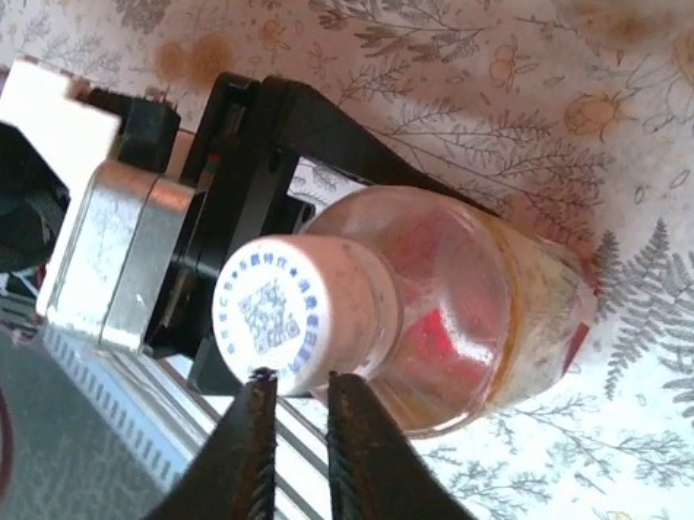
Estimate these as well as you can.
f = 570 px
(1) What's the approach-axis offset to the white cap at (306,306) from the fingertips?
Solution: 1.0 centimetres
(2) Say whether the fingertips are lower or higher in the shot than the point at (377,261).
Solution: lower
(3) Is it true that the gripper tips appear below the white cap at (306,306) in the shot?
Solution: yes
